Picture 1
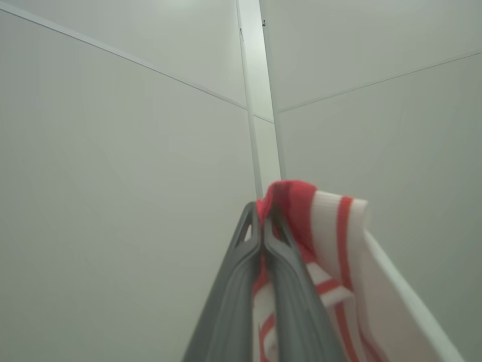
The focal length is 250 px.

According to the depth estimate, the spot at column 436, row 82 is 56 cm from the camera.
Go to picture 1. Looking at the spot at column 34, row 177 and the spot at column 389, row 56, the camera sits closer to the spot at column 34, row 177.
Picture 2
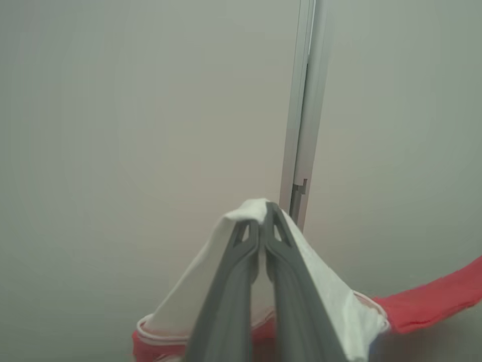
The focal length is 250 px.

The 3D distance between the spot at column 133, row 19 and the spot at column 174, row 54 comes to 7 cm.
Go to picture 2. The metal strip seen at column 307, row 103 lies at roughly 49 cm from the camera.
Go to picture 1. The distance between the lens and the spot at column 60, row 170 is 41 cm.
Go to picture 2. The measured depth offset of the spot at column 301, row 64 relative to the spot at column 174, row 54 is 6 cm.
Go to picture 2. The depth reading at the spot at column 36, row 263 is 41 cm.
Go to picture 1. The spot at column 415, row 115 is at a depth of 58 cm.
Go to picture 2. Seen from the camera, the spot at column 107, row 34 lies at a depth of 37 cm.
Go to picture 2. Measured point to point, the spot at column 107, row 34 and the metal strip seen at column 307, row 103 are 35 cm apart.
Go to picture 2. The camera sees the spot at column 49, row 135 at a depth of 38 cm.
